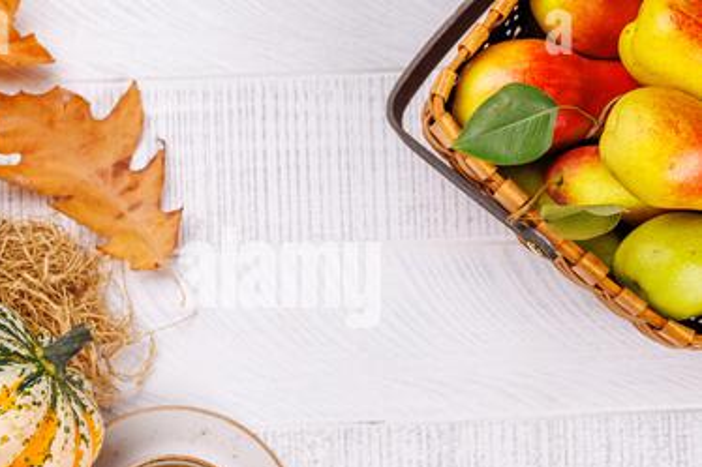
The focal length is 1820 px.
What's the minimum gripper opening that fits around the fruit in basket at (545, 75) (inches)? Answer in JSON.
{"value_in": 2}
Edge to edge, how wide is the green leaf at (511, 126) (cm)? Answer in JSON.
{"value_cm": 4}
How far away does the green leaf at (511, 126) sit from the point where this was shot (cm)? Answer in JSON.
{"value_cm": 86}
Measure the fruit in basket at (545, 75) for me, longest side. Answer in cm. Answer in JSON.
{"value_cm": 8}
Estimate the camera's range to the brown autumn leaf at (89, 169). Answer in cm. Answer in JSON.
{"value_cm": 97}
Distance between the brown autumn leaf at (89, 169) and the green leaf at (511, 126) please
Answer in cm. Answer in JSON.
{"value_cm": 24}
